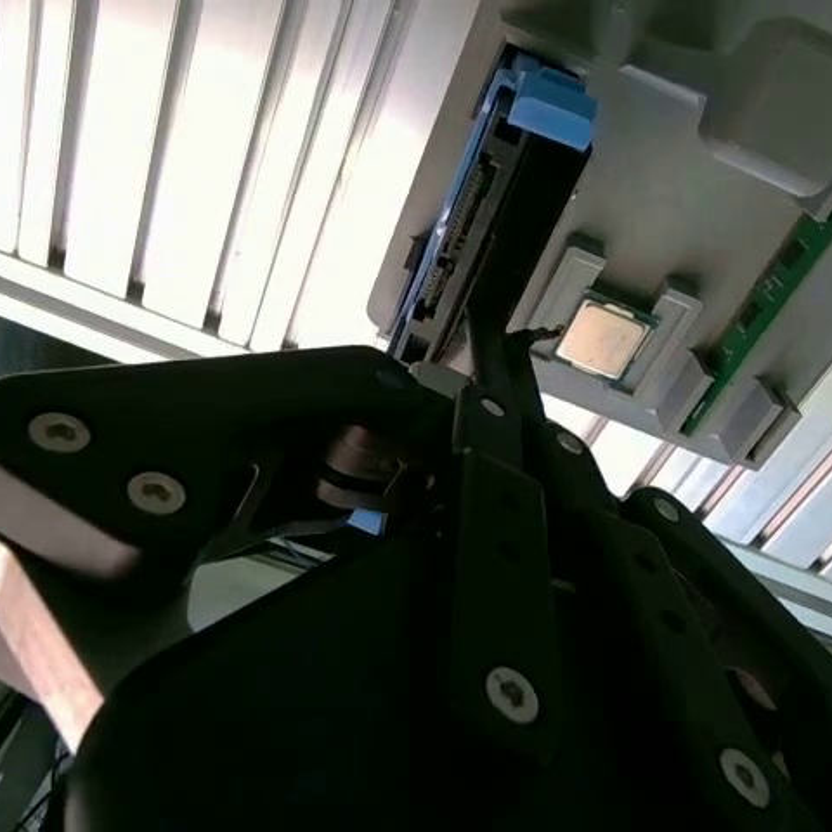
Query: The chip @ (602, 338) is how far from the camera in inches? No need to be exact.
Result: Around 12 inches.
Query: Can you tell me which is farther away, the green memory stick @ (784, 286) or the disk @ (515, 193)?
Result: That's the green memory stick.
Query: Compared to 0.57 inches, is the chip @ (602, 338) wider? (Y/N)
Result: Y.
